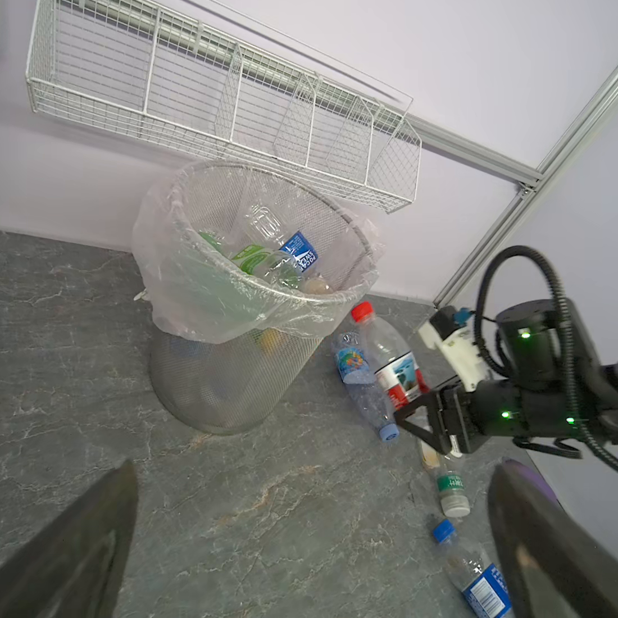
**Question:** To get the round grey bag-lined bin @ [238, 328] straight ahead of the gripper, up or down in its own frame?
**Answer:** Down.

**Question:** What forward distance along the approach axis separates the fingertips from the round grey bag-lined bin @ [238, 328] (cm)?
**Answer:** 24.8 centimeters.

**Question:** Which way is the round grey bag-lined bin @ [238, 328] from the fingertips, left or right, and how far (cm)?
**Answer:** 6.1 centimeters to the left.

